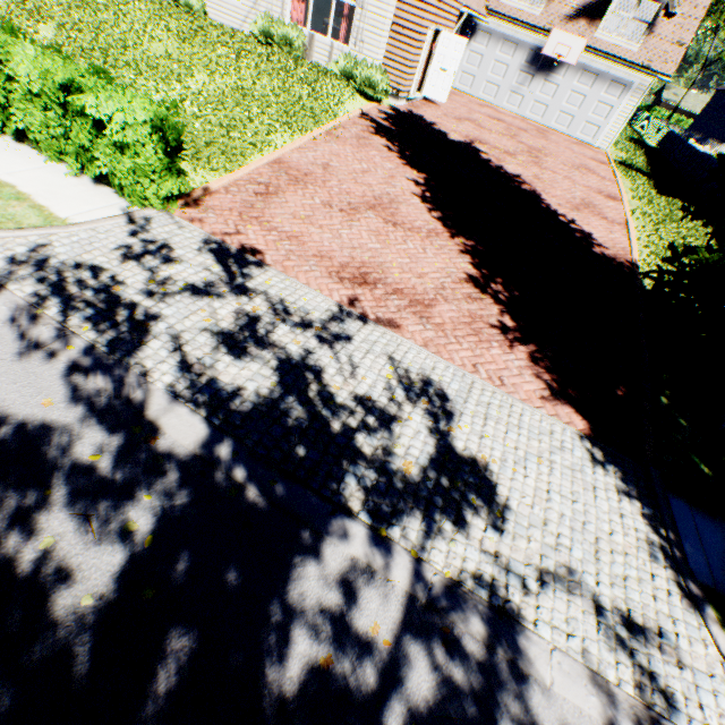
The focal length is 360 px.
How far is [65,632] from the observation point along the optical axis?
285 centimetres

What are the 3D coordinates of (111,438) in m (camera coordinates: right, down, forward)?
(-2.73, 0.83, 3.94)

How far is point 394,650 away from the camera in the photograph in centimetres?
332

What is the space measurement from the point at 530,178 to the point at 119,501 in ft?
47.9

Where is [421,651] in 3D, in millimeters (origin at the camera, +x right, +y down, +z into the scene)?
(552, 2687, 3365)

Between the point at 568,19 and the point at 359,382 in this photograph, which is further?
the point at 568,19

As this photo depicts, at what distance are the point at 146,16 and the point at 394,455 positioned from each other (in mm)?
18983

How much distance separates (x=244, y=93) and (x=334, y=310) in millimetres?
9747

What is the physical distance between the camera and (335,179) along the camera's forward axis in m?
9.56

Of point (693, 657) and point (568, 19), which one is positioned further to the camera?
point (568, 19)

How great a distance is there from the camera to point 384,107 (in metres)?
14.1

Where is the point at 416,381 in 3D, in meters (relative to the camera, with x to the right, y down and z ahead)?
(0.86, 0.30, 5.78)

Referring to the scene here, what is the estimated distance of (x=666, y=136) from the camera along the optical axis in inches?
1097

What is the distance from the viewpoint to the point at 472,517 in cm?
441

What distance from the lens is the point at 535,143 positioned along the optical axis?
16.5 metres

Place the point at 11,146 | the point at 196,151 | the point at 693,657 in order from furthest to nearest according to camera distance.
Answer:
the point at 196,151 > the point at 11,146 > the point at 693,657

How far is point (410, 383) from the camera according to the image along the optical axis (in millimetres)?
5707

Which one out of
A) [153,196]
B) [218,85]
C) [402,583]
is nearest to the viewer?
[402,583]

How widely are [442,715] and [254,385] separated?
387cm

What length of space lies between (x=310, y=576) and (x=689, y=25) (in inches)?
1105

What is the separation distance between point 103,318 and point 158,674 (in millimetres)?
4223

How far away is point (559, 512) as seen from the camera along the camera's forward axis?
4.76 m
